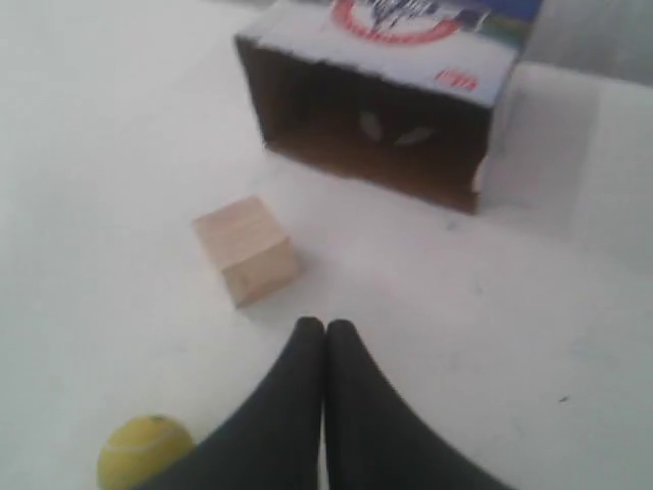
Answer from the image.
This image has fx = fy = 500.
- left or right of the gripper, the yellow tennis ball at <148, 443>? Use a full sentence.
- Relative to the end effector, the yellow tennis ball at <148, 443> falls on the left.
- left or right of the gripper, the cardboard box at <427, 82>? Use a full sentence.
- Relative to the end effector, the cardboard box at <427, 82> falls on the right.
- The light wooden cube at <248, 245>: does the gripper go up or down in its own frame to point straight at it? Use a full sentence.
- In the gripper's own frame, pointing straight at the light wooden cube at <248, 245> requires the gripper to move down.
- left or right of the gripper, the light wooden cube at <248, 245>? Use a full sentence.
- Relative to the end effector, the light wooden cube at <248, 245> falls on the left.
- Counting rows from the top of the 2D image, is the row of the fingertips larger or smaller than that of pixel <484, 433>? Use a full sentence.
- The row number is smaller for the fingertips.
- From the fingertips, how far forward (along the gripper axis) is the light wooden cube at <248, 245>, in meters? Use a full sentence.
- The forward distance from the fingertips along the gripper's axis to the light wooden cube at <248, 245> is 0.26 meters.
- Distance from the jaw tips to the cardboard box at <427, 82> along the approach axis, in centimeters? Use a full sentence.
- The forward offset of the cardboard box at <427, 82> from the gripper's fingertips along the tool axis is 31 centimeters.
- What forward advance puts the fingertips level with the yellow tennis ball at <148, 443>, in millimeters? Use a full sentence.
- The forward distance from the fingertips along the gripper's axis to the yellow tennis ball at <148, 443> is 140 millimeters.
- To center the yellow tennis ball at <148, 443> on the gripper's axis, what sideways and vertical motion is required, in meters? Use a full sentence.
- The alignment correction needed for the yellow tennis ball at <148, 443> in the end effector's frame is 0.10 meters left and 0.16 meters down.
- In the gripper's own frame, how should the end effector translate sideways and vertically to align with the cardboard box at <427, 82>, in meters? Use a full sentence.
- The sideways and vertical offset from the gripper's axis to the cardboard box at <427, 82> is 0.08 meters right and 0.04 meters up.
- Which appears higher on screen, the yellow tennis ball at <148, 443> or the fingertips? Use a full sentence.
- In the shot, the fingertips appear higher than the yellow tennis ball at <148, 443>.
